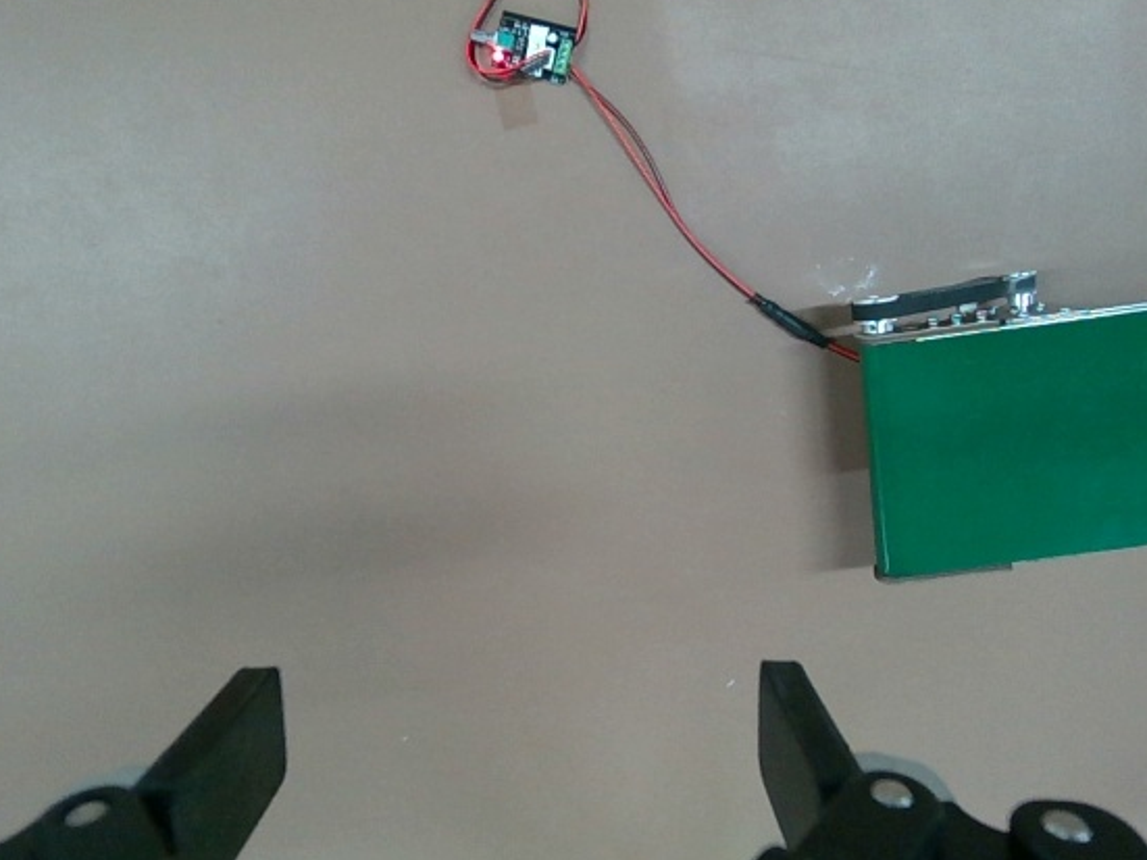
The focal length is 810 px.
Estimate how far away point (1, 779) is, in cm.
62.8
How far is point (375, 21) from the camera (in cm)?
51.9
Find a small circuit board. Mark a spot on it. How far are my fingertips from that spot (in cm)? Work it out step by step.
Where the fingertips would meet: pixel (526, 682), depth ≈ 16.4 cm
Small circuit board: pixel (525, 36), depth ≈ 50.7 cm
Ahead = object depth - fingertip depth = 50.7 - 16.4 = 34.3 cm
Right of the fingertips ≈ -2.2 cm
Down from the fingertips ≈ -27.8 cm
Straight-line distance = sqrt(ahead^2 + right^2 + down^2) = sqrt(34.3^2 + (-2.2)^2 + (-27.8)^2) = 44.2 cm
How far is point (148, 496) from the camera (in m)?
0.582
